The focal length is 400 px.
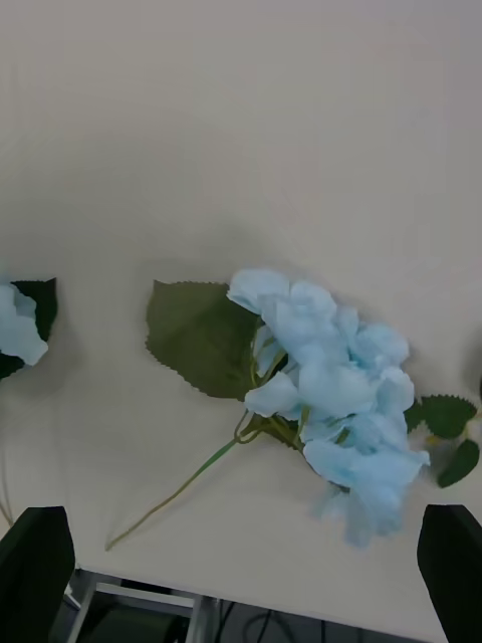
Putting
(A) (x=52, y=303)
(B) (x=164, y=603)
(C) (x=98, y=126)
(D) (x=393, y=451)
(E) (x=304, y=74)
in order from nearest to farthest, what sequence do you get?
(D) (x=393, y=451)
(E) (x=304, y=74)
(C) (x=98, y=126)
(A) (x=52, y=303)
(B) (x=164, y=603)

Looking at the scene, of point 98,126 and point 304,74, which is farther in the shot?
point 98,126

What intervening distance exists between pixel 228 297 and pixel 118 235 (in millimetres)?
105

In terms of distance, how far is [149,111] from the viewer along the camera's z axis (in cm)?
25.3

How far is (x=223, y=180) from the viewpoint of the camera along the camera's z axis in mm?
254

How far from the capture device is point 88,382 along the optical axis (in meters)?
0.32

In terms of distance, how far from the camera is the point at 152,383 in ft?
0.99

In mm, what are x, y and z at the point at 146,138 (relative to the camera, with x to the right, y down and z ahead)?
(-59, -121, 258)

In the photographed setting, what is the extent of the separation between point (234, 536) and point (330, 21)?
36.3 centimetres

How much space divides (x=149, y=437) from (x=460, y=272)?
0.25 metres

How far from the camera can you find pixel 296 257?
25.6 centimetres

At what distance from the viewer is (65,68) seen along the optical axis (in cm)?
25.8

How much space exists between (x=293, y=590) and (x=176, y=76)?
0.39 meters

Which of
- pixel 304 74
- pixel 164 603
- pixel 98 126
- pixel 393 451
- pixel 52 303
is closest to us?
pixel 393 451

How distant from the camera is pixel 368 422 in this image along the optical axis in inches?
7.77

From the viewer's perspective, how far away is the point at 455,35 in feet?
0.68

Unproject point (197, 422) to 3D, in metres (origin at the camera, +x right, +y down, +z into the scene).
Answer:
(-0.029, 0.076, 0.303)

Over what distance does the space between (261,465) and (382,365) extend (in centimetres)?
12.9

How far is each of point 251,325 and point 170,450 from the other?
0.415ft

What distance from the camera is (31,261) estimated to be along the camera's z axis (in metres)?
0.30

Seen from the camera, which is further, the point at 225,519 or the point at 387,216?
the point at 225,519

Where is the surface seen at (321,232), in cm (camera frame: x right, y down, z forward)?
(5.4, -5.7, 24.8)

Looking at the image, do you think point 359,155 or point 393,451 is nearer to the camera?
point 393,451
